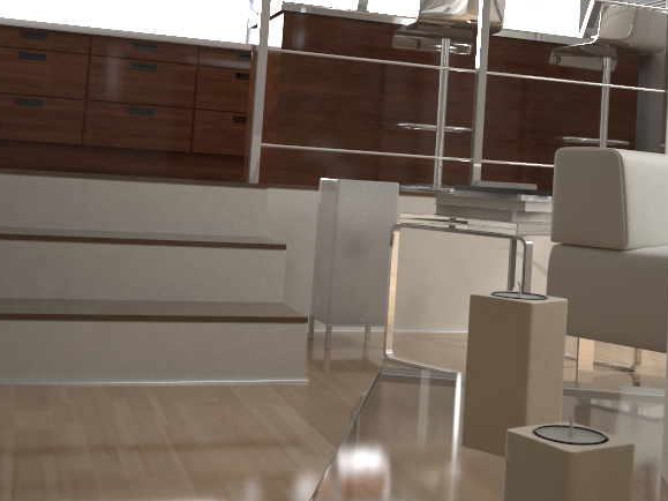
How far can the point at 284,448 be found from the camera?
1.85 m

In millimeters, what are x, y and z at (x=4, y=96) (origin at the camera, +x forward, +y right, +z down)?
(5696, -1837, -864)

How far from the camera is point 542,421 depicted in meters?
0.91

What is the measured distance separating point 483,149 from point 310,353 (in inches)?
86.6

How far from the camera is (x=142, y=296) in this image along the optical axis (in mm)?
2562

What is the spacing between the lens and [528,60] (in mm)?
4761

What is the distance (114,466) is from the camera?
1.70 m

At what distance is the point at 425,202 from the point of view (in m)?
3.29

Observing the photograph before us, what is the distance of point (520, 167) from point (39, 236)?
2.84 metres

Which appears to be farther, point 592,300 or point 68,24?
point 68,24

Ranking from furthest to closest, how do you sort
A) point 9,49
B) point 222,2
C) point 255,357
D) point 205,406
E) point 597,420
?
1. point 222,2
2. point 9,49
3. point 255,357
4. point 205,406
5. point 597,420

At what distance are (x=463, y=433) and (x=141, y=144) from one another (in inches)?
205

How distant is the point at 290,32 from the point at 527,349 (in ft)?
12.1

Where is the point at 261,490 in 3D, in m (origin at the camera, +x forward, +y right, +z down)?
(1.61, -0.11, 0.36)

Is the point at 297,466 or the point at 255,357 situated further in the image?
the point at 255,357

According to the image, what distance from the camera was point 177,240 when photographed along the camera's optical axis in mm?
2574

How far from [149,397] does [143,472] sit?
1.74ft

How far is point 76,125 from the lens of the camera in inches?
229

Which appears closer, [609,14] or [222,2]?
[609,14]

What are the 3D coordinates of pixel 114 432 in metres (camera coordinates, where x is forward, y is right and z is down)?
(1.91, -0.39, 0.32)

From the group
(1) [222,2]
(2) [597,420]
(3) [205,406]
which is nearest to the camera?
(2) [597,420]

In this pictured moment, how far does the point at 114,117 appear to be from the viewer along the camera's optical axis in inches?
231

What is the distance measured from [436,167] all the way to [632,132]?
1.32m
